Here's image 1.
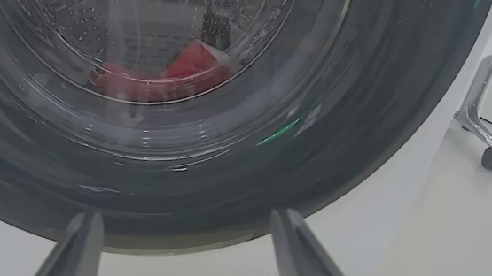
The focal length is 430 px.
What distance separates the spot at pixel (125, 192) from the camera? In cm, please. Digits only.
38.7
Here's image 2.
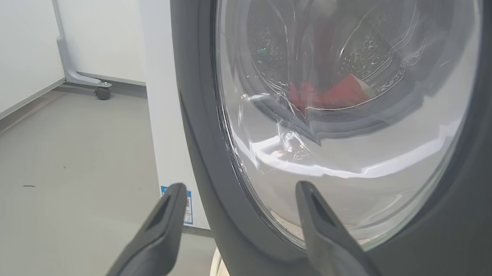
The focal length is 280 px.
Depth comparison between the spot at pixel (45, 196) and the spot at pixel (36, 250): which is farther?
spot at pixel (45, 196)
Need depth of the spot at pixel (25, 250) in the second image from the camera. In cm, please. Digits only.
43.5
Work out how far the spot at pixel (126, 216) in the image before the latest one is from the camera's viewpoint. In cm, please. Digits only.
38.6
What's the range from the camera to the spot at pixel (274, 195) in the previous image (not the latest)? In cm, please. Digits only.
40.4
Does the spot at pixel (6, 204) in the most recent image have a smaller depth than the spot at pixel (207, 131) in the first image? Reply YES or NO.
NO
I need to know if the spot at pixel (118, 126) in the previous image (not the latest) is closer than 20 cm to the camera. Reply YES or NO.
NO
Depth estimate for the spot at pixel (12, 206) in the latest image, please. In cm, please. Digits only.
48.7
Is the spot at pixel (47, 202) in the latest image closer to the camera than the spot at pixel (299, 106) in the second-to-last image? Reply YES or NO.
NO
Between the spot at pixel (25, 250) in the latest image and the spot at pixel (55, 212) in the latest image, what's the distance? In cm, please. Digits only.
8.6
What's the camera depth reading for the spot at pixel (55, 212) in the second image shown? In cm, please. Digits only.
50.6
